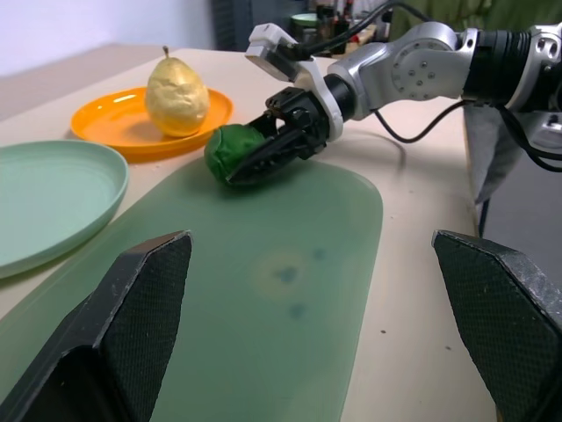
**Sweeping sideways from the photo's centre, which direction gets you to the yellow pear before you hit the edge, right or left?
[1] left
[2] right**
[1]

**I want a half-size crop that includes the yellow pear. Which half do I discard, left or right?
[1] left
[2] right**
[2]

